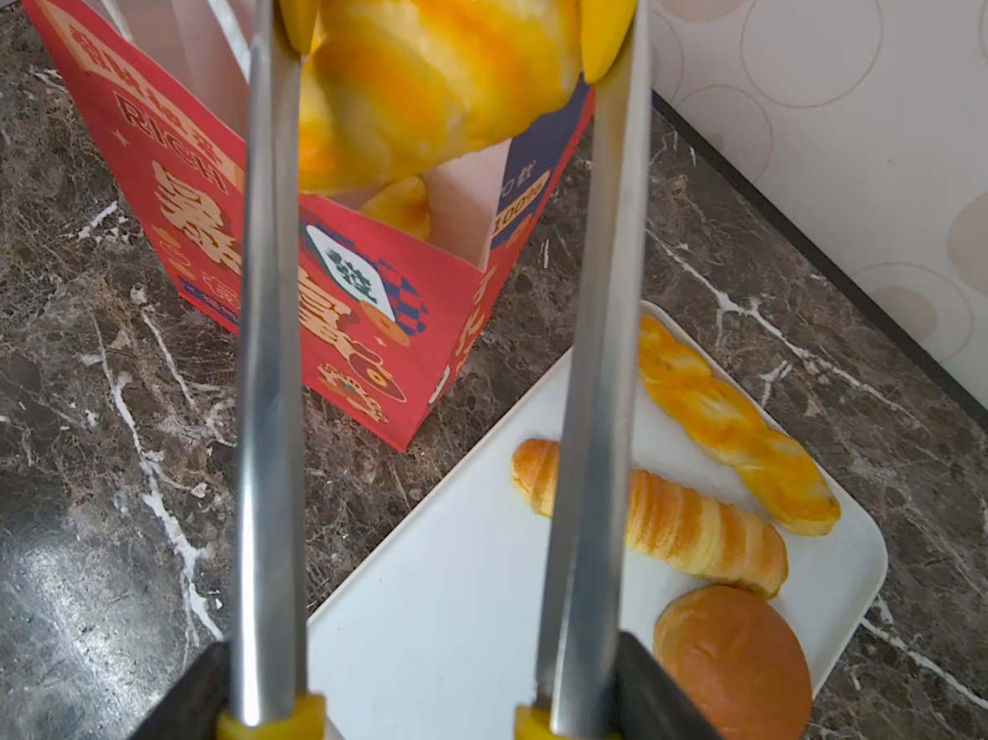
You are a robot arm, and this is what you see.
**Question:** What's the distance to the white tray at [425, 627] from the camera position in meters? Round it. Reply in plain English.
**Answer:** Looks like 0.37 m.

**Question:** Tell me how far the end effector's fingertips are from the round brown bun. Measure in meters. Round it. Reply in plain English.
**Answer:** The gap is 0.34 m.

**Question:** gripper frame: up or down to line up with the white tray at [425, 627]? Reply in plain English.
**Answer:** It's down in the gripper's frame.

